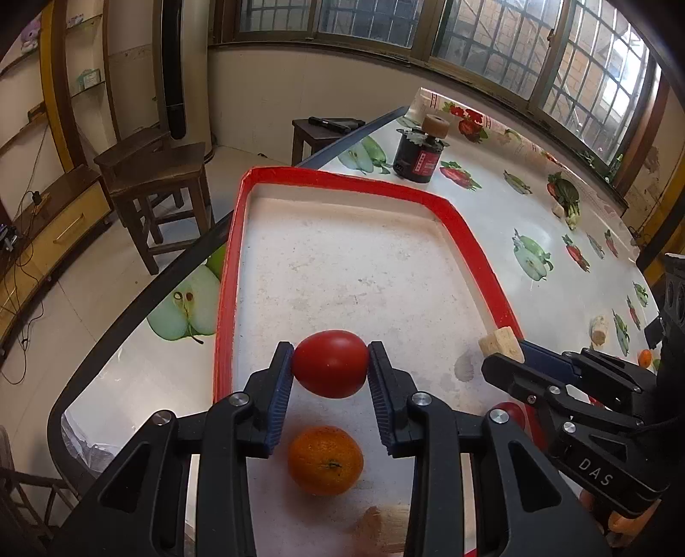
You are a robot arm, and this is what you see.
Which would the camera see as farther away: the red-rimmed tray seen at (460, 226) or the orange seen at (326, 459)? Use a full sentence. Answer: Seen from the camera, of the red-rimmed tray seen at (460, 226) and the orange seen at (326, 459) the further one is the red-rimmed tray.
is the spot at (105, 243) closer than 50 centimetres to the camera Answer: No.
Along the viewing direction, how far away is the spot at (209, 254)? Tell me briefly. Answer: The spot at (209, 254) sits 18.1 centimetres from the camera.
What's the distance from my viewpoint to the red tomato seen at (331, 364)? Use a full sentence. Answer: The camera sees the red tomato seen at (331, 364) at a depth of 10.4 centimetres.
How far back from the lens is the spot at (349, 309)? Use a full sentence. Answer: The distance between the lens and the spot at (349, 309) is 17.7 centimetres.
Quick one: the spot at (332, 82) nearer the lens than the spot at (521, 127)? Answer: No.
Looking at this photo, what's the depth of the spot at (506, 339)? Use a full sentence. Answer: Relative to the camera, the spot at (506, 339) sits at a depth of 12.8 centimetres.
